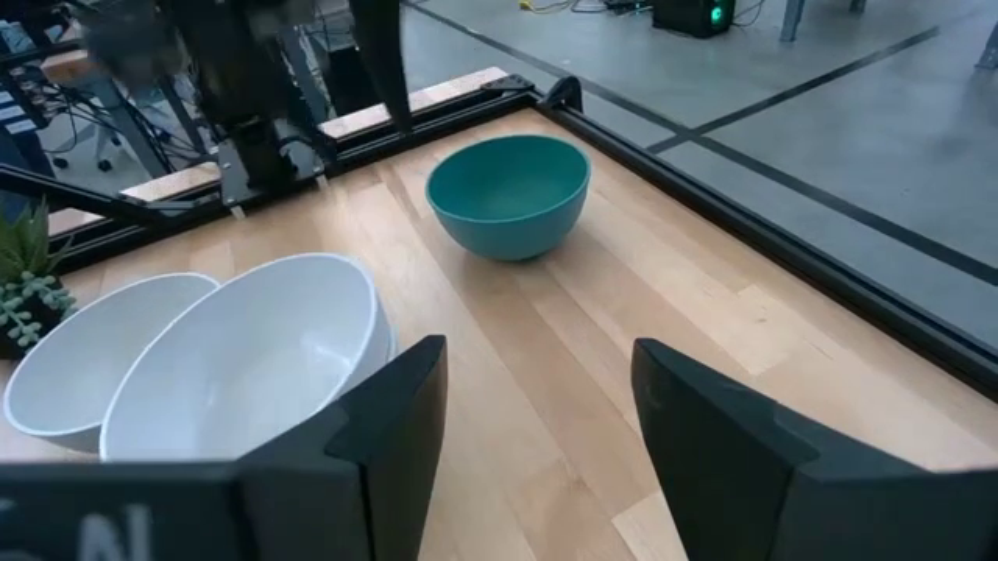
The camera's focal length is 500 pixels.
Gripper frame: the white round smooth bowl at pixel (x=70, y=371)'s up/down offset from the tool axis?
Approximately 14.2 cm down.
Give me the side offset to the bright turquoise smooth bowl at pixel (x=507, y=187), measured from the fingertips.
About 0.1 cm left, I think.
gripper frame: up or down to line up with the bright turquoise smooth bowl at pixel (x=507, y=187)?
Move down.
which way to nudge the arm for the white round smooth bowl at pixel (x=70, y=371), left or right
Left, judging by the image.
